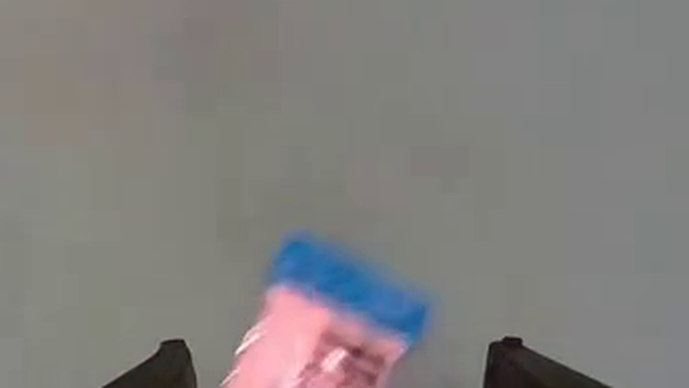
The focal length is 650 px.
Let me know the depth of the spot at pixel x=115, y=375. Reply in plain English. Looking through the camera, the spot at pixel x=115, y=375 is about 4.8 inches away.
how far away is the spot at pixel x=51, y=319 from the camera in this shot
Reply in plain English. From the viewpoint of this photo, the spot at pixel x=51, y=319 is 4.9 inches away.
At what distance from the camera does the spot at pixel x=519, y=119 appear? Reply in plain English. The spot at pixel x=519, y=119 is at a depth of 5.8 inches.
Please determine how far apart the spot at pixel x=519, y=119 and the spot at pixel x=51, y=319 are. Reply in plain English. The spot at pixel x=51, y=319 lies at a distance from the spot at pixel x=519, y=119 of about 4.3 inches.
